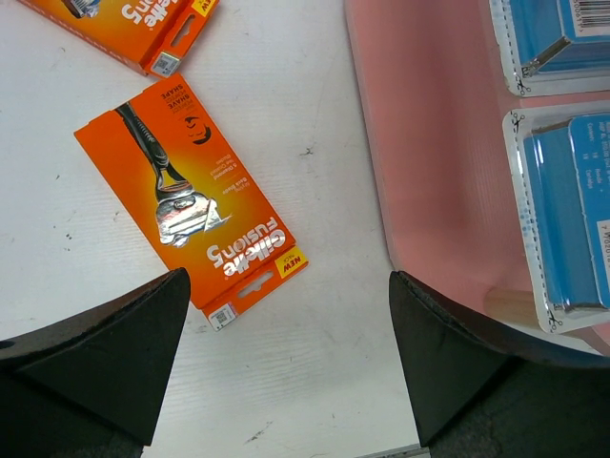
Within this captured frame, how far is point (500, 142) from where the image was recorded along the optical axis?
362 millimetres

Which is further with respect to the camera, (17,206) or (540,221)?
(17,206)

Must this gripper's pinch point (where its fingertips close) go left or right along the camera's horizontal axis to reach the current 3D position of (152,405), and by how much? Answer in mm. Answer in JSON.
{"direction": "left", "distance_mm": 41}

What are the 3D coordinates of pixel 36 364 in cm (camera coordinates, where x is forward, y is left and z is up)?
(6.4, 4.6, -2.3)

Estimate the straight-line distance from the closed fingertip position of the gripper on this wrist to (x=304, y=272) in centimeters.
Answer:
19.6

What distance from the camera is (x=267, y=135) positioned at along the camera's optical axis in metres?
0.347

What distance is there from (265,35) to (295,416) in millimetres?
353

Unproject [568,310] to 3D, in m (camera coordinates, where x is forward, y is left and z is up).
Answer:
(0.165, -0.118, -0.034)

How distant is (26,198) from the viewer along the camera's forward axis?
308 mm

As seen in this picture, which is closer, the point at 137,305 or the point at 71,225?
the point at 137,305

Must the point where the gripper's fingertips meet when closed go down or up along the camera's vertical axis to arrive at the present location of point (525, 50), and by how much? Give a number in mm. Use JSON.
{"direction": "up", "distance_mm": 100}

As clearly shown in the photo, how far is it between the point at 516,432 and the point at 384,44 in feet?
1.162

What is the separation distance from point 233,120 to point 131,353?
0.279 m

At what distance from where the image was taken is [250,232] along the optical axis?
0.316 m

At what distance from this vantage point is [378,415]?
0.349 meters

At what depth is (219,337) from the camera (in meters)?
0.328

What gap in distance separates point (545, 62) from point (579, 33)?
0.57 inches

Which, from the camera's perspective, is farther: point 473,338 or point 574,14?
point 574,14

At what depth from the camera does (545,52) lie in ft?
0.530

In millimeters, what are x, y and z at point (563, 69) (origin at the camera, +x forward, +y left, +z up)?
(172, -121, 76)

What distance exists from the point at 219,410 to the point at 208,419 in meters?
0.012

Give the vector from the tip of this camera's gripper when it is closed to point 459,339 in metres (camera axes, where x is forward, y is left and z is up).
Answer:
(-0.066, -0.040, -0.007)

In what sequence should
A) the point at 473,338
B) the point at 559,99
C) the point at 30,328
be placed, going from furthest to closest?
the point at 30,328
the point at 559,99
the point at 473,338

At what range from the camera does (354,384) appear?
34.7 cm

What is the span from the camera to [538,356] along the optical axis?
0.219 feet

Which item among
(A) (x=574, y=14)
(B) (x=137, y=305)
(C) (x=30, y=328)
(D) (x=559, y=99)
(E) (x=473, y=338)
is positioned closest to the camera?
(E) (x=473, y=338)

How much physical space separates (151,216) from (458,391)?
276mm
